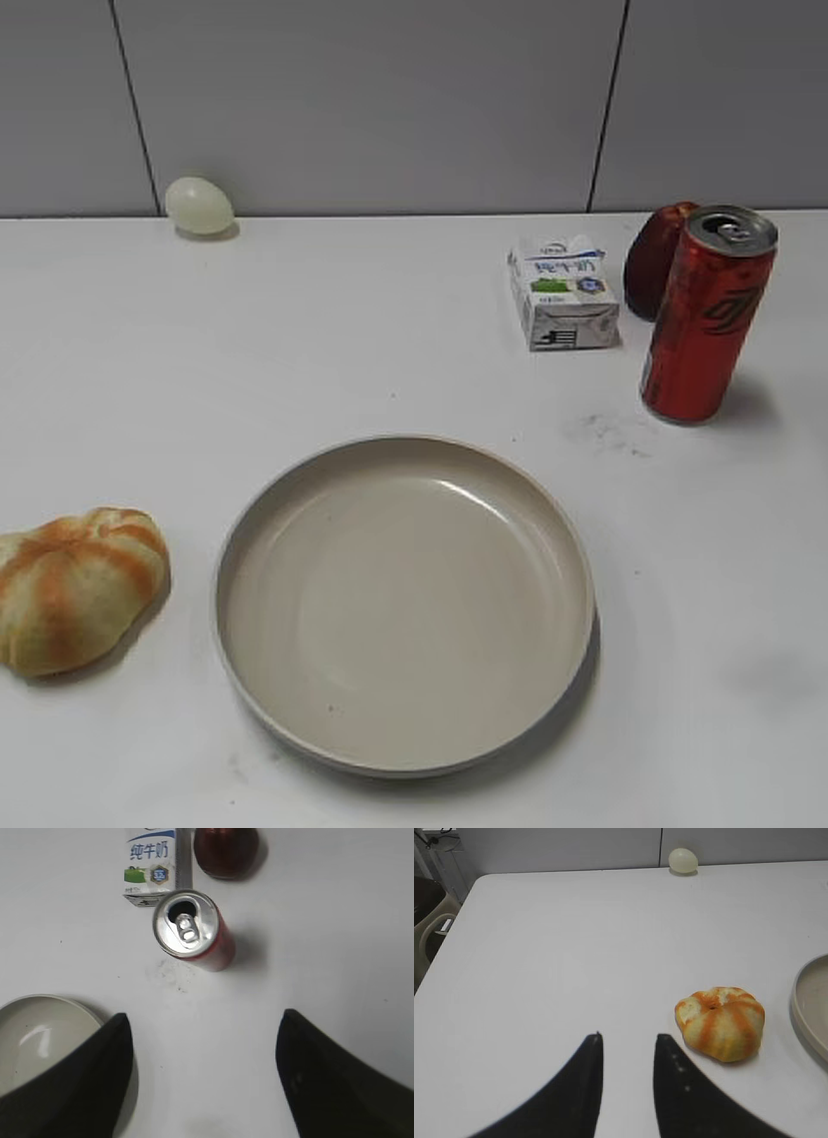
Forward distance along the gripper's pointing direction, fingertips to the cola near (x=193, y=931) in cm? -> 12.9 centimetres
left/right + up/down from the tool axis to the cola near (x=193, y=931)
I need it in cm. -> 0.7 centimetres left, then 0.2 centimetres up
